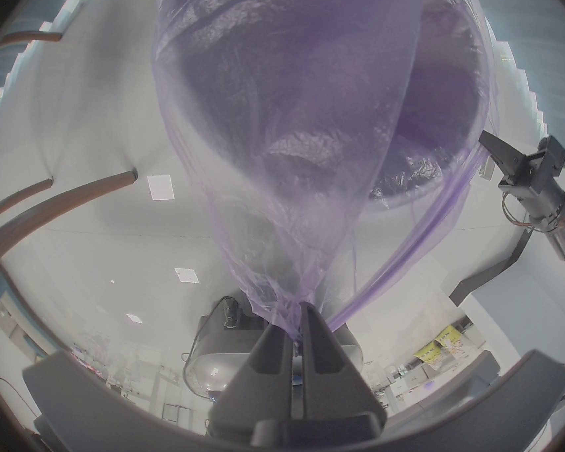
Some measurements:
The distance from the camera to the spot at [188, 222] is 34.7 centimeters.
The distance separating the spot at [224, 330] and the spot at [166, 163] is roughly 35.7 centimeters.
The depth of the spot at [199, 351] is 29.6 centimeters.
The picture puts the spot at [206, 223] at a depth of 35.1 centimeters.
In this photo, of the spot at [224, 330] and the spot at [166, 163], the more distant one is the spot at [224, 330].
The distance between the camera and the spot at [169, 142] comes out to 25.8 centimeters.
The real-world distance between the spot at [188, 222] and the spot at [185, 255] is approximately 9.6 centimeters.
